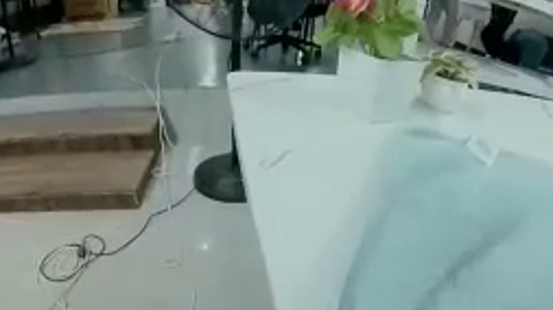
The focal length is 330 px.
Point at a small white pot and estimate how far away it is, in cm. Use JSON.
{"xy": [381, 88], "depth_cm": 30.5}
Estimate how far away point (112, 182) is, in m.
1.271
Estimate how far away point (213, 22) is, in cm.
102.4
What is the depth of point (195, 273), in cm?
107.6
